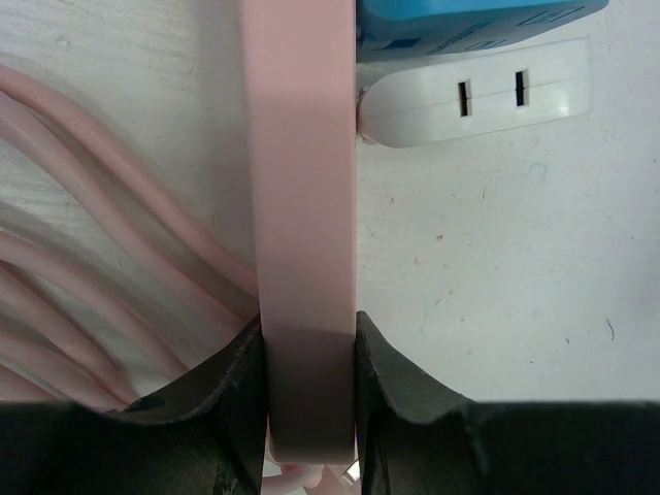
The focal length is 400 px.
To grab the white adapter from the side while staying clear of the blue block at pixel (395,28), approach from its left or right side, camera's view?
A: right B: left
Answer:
A
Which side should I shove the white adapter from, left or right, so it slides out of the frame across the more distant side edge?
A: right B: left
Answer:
A
